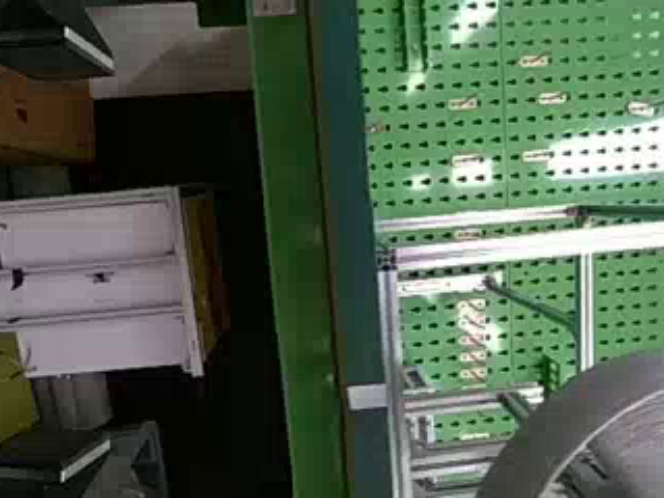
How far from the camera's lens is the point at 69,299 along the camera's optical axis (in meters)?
0.838

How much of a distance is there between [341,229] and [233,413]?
3.735 feet

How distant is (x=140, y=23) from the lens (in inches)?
48.31

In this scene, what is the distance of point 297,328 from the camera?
0.467 meters

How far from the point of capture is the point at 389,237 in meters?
1.225

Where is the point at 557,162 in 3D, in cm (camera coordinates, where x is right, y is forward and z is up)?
(62.4, 123.4, 23.9)

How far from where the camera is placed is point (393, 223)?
76.1 cm

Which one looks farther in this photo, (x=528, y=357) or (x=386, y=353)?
(x=528, y=357)

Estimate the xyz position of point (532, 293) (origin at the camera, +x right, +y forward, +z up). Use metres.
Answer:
(0.570, 1.267, -0.127)

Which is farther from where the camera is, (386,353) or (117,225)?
(117,225)

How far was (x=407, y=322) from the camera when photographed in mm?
1255

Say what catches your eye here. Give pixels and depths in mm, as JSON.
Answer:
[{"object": "white cabinet", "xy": [92, 239], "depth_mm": 823}, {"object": "wheel", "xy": [569, 413], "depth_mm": 275}]

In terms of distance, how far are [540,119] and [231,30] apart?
0.886 m

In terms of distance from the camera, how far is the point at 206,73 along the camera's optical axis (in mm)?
1250

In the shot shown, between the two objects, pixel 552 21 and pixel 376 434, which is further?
pixel 552 21

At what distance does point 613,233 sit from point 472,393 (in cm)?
26.7

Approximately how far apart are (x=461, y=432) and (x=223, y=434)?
70.1cm

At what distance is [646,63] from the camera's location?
4.003 ft
